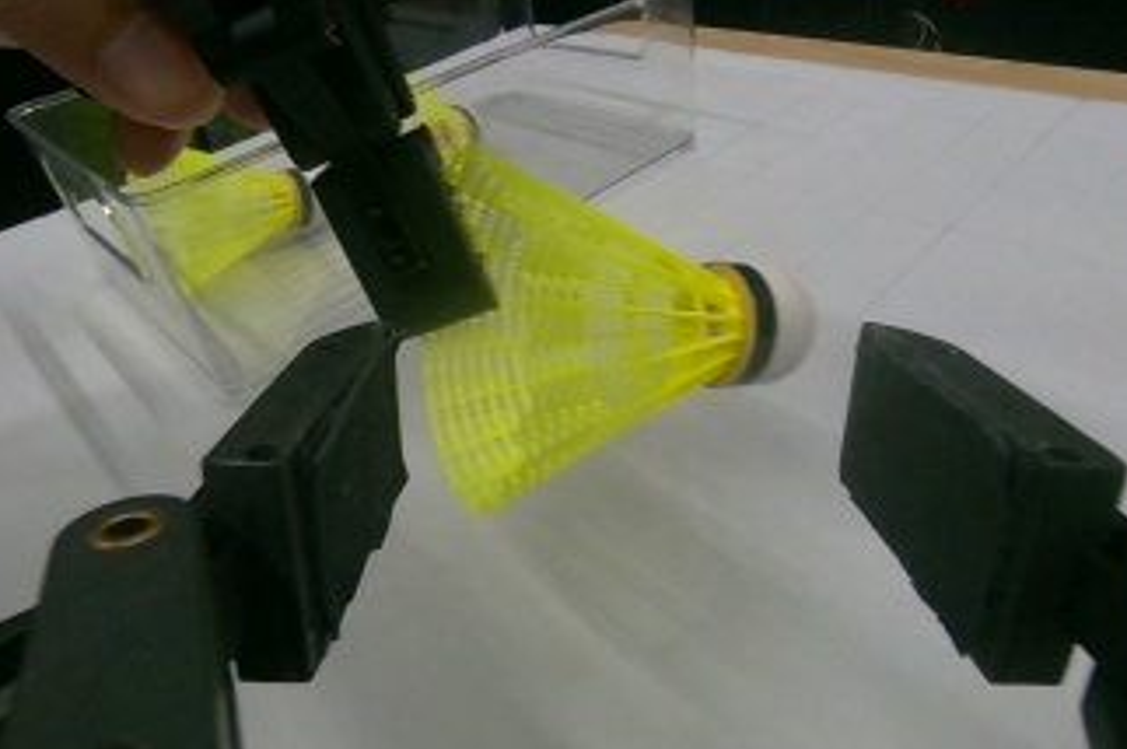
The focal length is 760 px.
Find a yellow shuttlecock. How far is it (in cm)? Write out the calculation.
Location: (215, 222)
Edges: (155, 239), (278, 172)
Apparent size = sqrt((278 - 155)^2 + (239 - 172)^2) = 140 px
Actual size: about 3.9 cm
Distance from the camera = focal length * actual size / apparent size = 760 * 3.9 / 140 = 21.2 cm
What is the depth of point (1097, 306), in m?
0.238
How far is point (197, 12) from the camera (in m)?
0.100
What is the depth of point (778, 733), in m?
0.148
